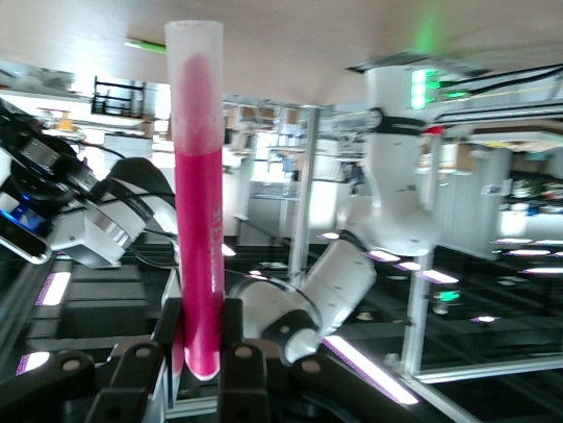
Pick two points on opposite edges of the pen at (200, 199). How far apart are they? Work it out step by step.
Actual span ≈ 1.5 cm
Edge pixels: (175, 200), (222, 199)
Span in the image = √((222 - 175)² + (200 - 199)²) = 47 px
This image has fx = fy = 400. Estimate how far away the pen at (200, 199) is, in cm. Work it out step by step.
Distance from the camera = focal length × actual span / span in the image = 400 × 1.5 / 47 = 12.8 cm
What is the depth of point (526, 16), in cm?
54.1
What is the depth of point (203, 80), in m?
0.110
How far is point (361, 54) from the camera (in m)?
0.799
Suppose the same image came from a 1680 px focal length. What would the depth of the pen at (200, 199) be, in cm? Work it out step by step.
Distance from the camera = focal length × actual span / span in the image = 1680 × 1.5 / 47 = 53.6 cm
